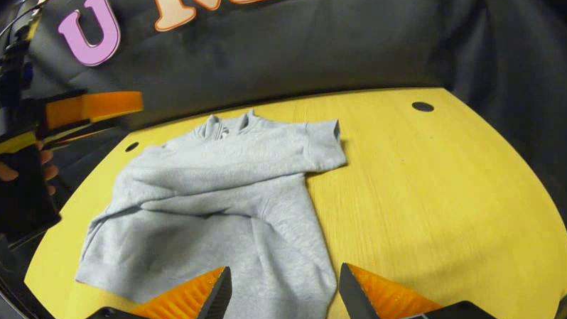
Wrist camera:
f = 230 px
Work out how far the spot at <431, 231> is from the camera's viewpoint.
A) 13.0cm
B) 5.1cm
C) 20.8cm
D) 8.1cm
C
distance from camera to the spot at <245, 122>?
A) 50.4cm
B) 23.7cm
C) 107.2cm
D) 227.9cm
A
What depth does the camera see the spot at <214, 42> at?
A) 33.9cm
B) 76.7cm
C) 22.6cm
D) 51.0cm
D
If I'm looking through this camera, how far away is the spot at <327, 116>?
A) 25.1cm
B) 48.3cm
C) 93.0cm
B
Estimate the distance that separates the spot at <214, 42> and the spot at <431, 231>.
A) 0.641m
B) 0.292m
A
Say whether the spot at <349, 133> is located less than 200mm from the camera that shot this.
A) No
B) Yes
A
